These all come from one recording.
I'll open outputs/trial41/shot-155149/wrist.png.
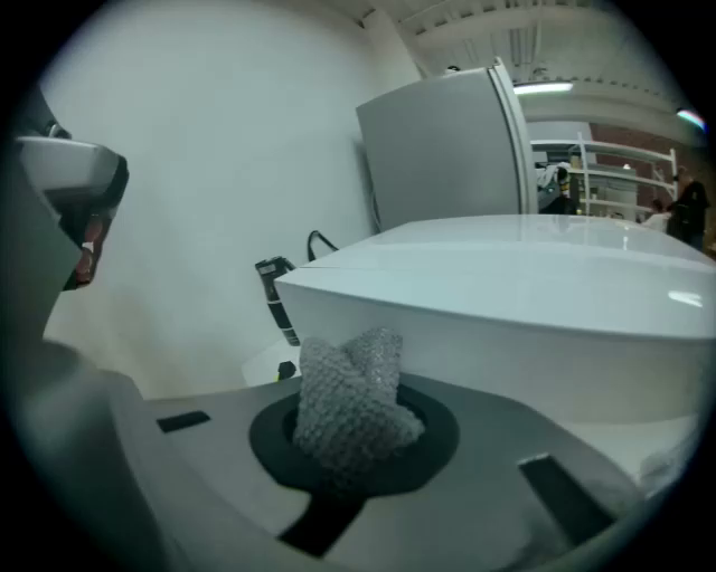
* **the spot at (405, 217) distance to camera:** 60 cm.
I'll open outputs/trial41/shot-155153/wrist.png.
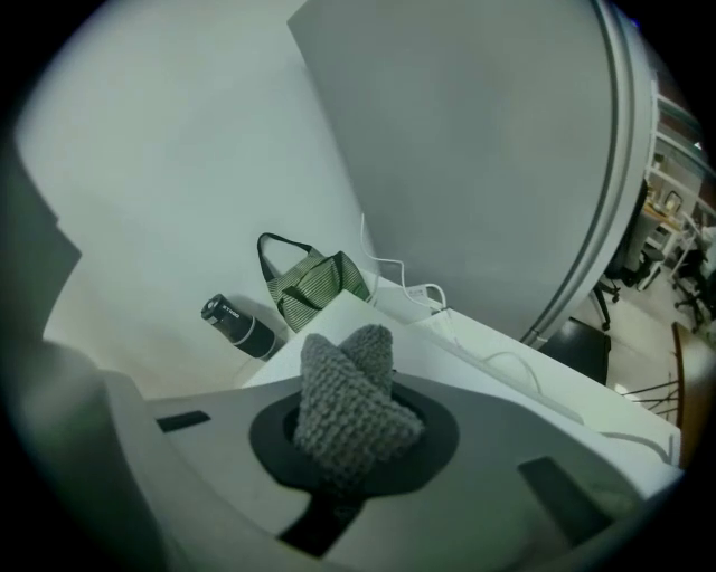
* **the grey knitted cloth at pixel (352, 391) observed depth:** 6 cm.
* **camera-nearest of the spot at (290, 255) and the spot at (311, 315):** The spot at (311, 315).
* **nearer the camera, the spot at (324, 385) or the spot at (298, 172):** The spot at (324, 385).
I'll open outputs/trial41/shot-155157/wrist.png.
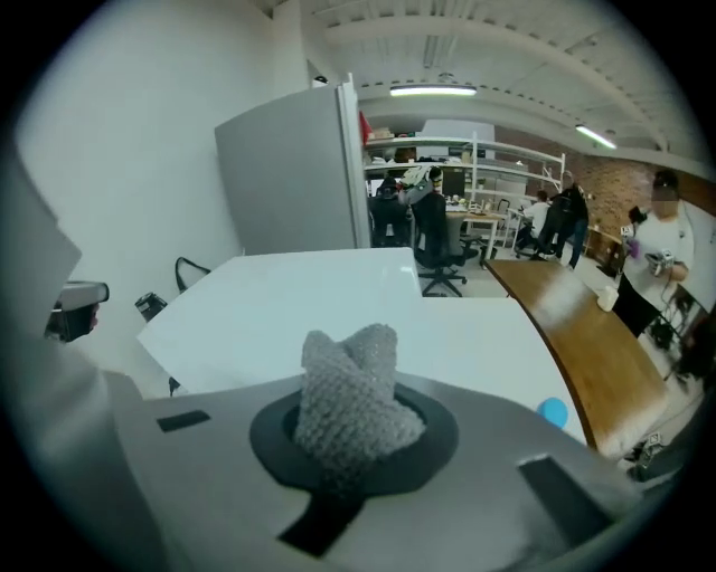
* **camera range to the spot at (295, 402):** 6 cm.
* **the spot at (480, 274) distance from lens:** 201 cm.
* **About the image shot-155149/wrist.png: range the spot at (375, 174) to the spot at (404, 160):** 12 cm.
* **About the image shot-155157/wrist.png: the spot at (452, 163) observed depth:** 231 cm.
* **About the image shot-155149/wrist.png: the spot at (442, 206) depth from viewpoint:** 52 cm.
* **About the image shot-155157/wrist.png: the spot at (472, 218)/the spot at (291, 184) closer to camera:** The spot at (291, 184).
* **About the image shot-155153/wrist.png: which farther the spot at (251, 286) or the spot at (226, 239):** The spot at (251, 286).
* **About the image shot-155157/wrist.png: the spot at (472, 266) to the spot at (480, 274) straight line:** 20 cm.
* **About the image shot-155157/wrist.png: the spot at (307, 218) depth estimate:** 61 cm.
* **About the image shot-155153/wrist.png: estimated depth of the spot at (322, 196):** 45 cm.
